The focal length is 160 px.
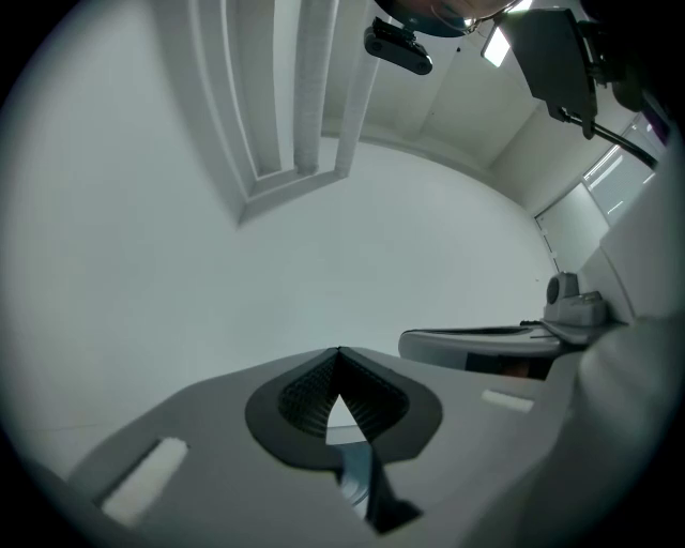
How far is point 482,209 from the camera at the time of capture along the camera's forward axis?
1.086 meters

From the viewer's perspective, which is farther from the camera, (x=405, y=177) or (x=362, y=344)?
(x=405, y=177)

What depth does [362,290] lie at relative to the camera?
668 millimetres

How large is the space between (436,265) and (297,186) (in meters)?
0.868

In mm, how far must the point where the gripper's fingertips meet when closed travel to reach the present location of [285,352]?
537

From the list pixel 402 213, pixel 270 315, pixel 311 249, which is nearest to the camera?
pixel 270 315

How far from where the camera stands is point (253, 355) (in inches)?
20.21

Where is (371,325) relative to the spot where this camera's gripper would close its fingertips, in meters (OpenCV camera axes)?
(0.111, 0.160, 0.512)

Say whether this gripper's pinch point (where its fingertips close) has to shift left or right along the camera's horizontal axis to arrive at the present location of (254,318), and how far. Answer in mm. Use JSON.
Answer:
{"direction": "left", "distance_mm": 345}

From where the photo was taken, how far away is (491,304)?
75.7cm

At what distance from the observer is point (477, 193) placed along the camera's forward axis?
1.182 m

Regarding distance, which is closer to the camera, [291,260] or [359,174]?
[291,260]

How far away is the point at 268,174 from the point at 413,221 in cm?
90.2

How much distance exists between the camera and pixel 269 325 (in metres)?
0.563

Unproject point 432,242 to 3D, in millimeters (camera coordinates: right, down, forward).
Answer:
(509, -171, 828)

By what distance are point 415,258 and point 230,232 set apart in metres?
0.887

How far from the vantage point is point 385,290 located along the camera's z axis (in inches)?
26.92

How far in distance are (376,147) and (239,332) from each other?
1.553 metres

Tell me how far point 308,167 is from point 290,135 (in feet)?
0.836

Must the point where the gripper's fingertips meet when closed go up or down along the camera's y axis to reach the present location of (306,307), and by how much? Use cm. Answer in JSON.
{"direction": "down", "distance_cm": 8.2}

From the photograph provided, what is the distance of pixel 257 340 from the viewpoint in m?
0.536

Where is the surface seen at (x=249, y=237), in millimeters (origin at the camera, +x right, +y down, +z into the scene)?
(-425, -165, 676)

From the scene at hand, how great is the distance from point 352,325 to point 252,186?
0.891m

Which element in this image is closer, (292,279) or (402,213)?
(292,279)

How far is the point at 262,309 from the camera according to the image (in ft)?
1.898

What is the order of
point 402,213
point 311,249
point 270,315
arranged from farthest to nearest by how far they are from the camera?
point 402,213, point 311,249, point 270,315

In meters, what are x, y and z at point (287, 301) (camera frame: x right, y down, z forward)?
(-0.214, 0.111, 0.606)
